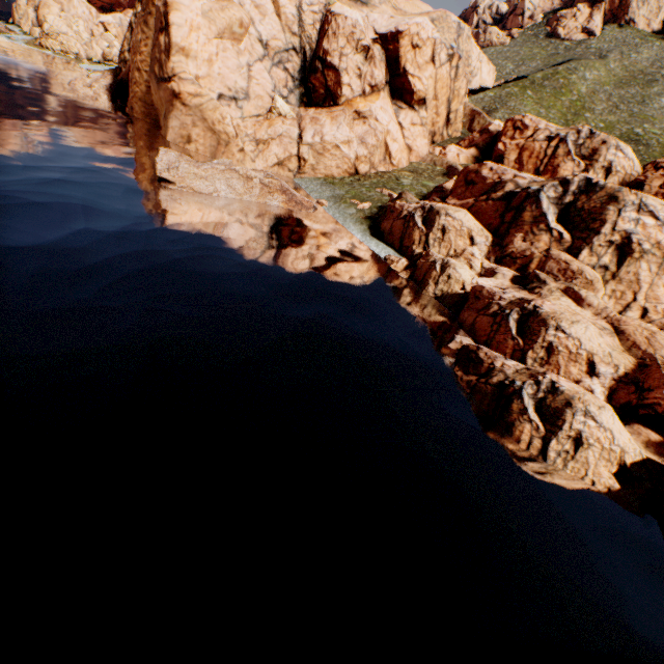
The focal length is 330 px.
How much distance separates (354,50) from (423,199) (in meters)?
23.4

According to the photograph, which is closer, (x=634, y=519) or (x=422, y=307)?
(x=634, y=519)

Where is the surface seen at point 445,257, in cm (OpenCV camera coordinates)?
(764, -499, 2233)

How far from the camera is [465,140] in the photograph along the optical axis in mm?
51875

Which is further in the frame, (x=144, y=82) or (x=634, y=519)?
(x=144, y=82)

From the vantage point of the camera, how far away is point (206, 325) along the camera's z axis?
12719 millimetres

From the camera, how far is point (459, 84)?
49.4 meters

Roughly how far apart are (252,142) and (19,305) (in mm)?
34061

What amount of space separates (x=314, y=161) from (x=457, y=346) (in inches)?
1223

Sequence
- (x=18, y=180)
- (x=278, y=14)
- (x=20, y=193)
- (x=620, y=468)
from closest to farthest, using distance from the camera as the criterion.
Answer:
1. (x=620, y=468)
2. (x=20, y=193)
3. (x=18, y=180)
4. (x=278, y=14)

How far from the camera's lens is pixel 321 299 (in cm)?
1714

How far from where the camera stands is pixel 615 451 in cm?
1188

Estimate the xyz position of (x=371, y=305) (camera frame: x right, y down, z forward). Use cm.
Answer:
(220, -146, 1831)

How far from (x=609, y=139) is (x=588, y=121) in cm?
3160

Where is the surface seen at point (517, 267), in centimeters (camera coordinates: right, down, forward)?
(1255, -439, 2250)

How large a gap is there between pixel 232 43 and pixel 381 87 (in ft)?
61.1

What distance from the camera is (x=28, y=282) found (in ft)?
38.3

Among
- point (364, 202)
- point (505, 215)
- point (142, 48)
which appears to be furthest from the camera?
point (142, 48)

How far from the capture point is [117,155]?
2636 cm

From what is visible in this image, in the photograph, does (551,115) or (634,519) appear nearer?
(634,519)

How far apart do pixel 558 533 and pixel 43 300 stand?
17914mm

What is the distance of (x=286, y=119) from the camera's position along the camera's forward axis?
4191 centimetres

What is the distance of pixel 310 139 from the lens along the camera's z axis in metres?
38.7
